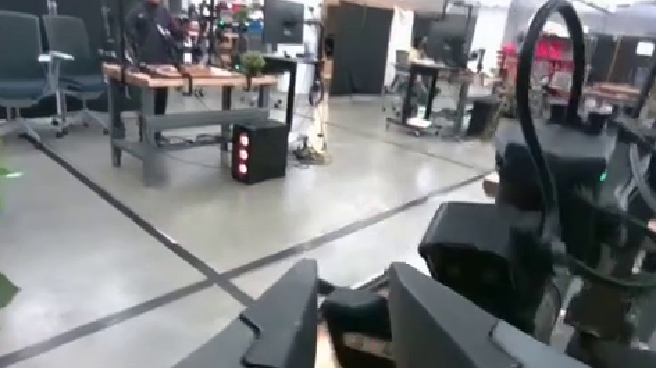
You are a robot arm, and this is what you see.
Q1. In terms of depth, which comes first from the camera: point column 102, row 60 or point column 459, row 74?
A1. Point column 102, row 60

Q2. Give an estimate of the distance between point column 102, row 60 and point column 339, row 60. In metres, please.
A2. Roughly 2.89 m

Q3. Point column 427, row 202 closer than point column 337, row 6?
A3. Yes

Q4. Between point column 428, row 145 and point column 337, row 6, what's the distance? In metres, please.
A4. Roughly 2.10 m

